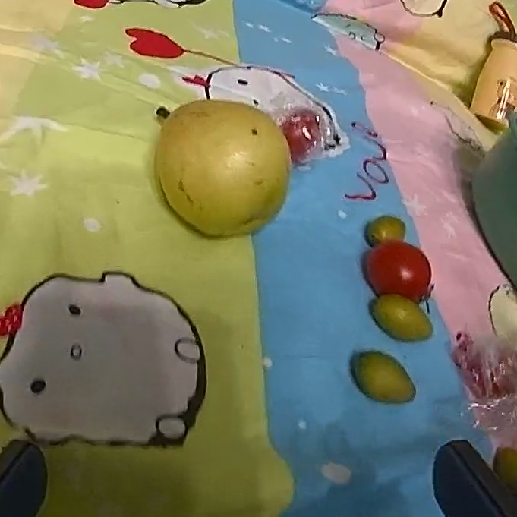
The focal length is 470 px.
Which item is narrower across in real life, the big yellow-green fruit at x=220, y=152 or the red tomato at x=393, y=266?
The red tomato
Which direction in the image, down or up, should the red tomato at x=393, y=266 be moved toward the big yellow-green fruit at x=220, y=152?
Up
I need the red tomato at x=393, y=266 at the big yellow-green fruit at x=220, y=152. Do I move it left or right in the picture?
Left
